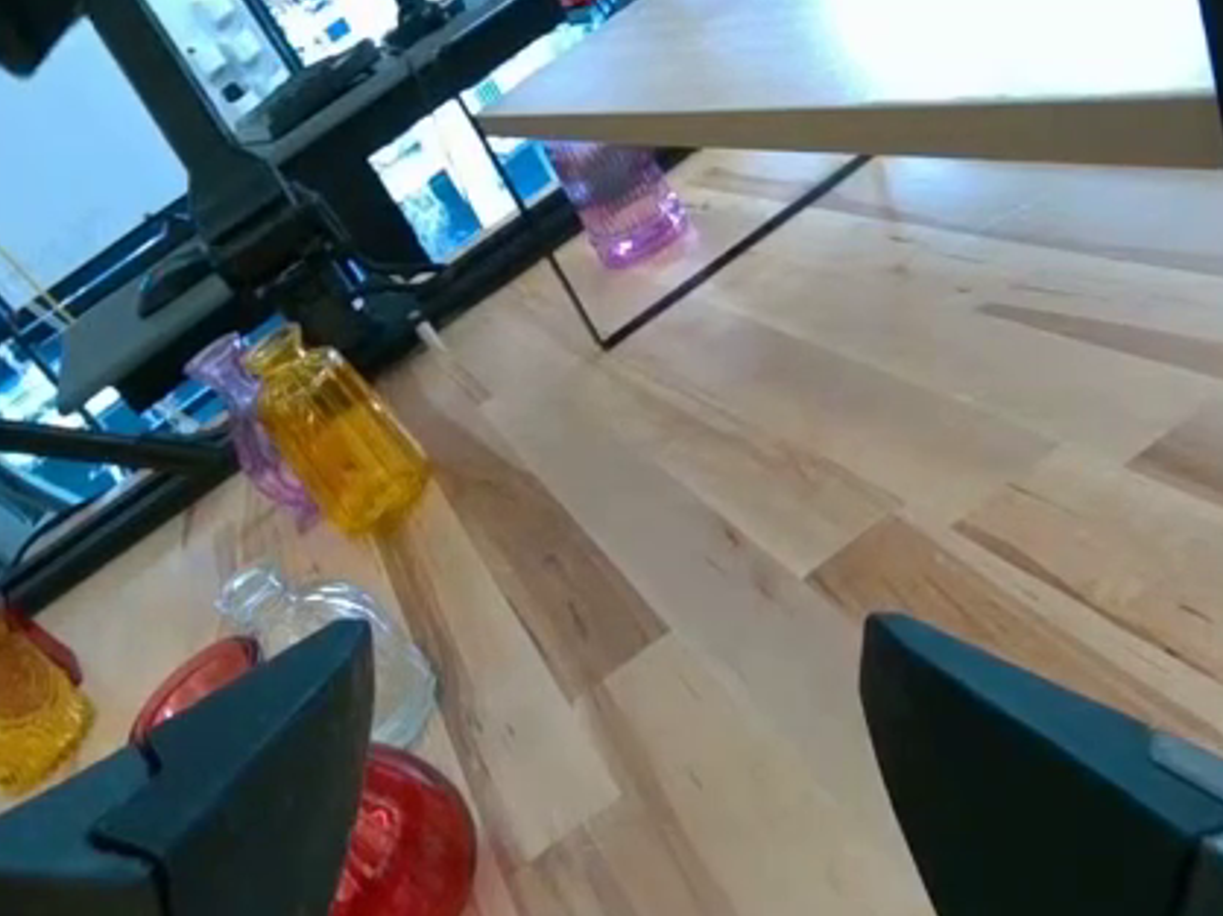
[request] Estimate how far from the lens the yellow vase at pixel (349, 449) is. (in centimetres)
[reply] 50.5
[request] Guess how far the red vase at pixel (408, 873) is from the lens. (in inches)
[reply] 10.5
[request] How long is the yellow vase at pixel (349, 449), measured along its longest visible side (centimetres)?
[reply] 11.7
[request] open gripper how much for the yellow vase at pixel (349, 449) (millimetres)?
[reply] 59
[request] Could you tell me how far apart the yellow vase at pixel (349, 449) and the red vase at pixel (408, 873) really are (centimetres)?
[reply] 28.0
